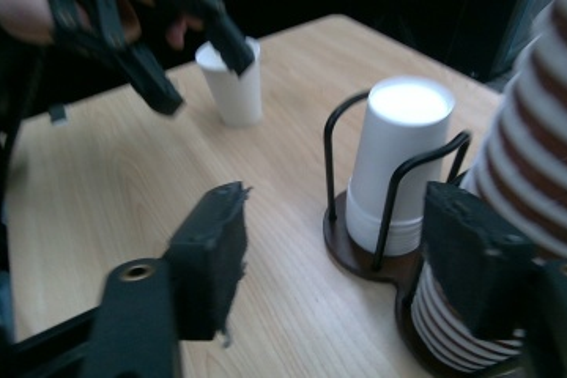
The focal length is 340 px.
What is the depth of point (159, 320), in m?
0.056
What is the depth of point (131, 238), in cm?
34.1
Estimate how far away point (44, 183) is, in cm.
40.2
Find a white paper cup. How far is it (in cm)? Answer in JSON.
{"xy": [237, 90], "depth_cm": 40.8}
